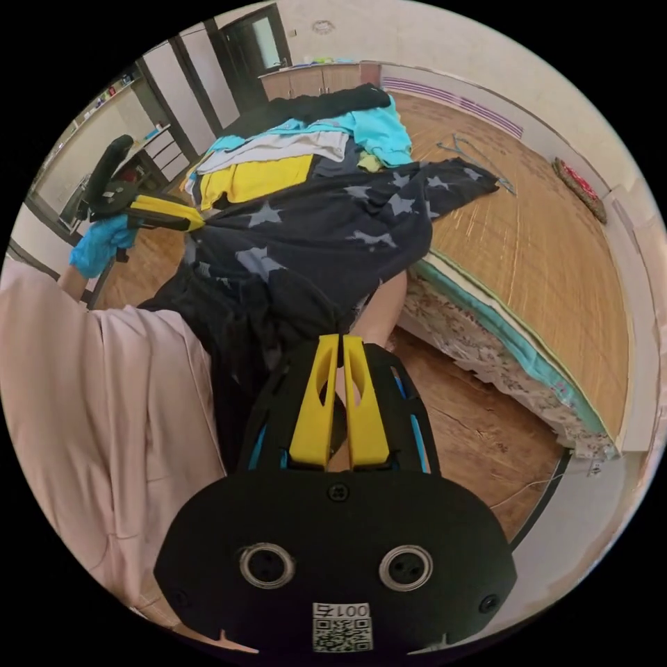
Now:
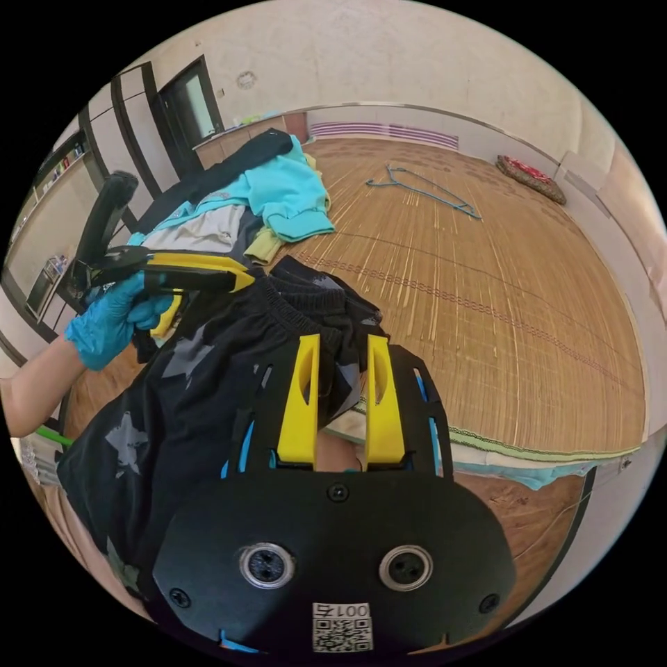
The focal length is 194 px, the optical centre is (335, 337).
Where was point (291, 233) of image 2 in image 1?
[389, 162]
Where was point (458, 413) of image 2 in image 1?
[476, 273]
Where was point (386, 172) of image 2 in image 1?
[452, 139]
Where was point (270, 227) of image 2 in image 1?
[374, 154]
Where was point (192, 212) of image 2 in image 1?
[304, 128]
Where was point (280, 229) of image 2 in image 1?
[382, 157]
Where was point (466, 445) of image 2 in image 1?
[480, 290]
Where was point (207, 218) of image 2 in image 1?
[321, 135]
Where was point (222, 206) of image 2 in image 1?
[333, 130]
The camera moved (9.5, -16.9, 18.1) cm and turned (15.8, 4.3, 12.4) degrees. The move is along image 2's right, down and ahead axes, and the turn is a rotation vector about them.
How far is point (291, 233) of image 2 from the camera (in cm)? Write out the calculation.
Same point in image 1: (389, 162)
Lens distortion: too large to triangulate
Depth ≈ 30.9 cm
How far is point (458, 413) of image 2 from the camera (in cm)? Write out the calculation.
Same point in image 1: (476, 273)
Lens distortion: too large to triangulate
Depth ≈ 17.4 cm
